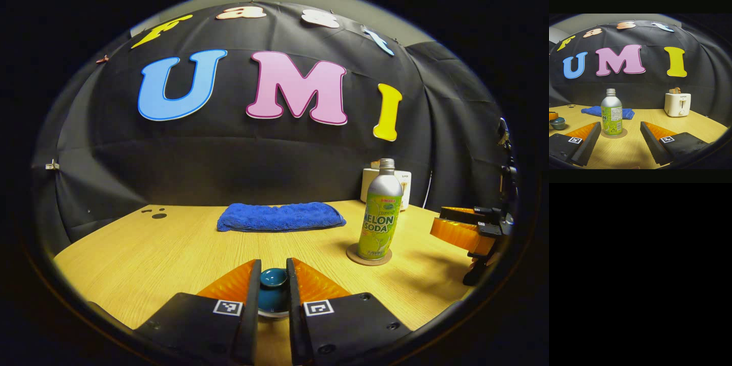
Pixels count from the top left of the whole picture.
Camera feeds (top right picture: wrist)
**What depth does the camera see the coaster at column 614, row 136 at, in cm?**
24.0cm.

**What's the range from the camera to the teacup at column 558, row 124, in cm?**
16.3cm.

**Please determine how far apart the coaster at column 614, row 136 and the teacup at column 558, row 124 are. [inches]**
9.3in.

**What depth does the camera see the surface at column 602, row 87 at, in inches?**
22.4in.

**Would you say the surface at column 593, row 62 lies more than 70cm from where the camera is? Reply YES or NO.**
NO.

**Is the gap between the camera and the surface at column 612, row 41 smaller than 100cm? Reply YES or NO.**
YES.

